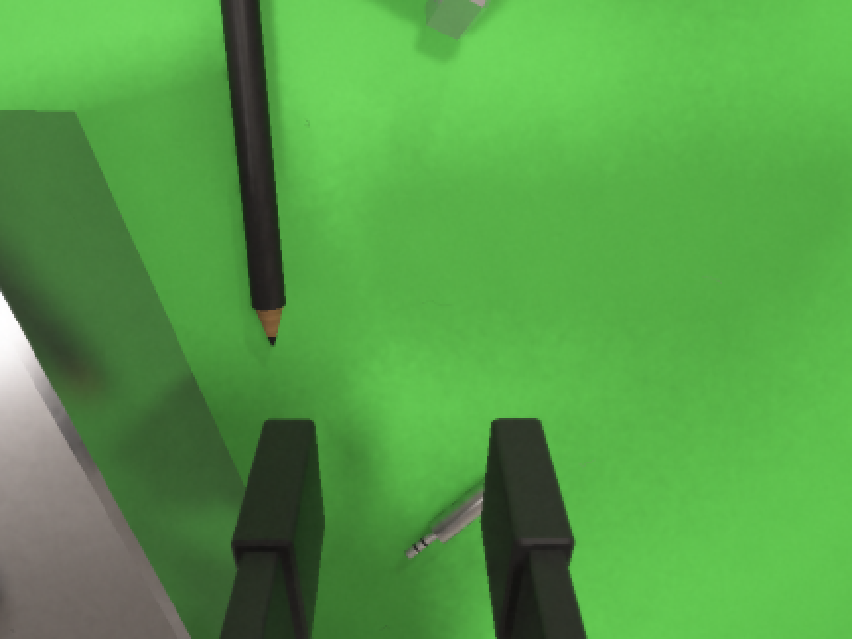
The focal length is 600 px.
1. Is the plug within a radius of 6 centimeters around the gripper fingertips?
No.
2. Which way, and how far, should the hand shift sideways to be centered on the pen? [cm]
4.1 centimeters left.
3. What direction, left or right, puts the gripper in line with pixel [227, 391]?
Left.
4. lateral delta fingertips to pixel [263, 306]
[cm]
4.2 centimeters left.
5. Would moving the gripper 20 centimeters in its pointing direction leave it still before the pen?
No.
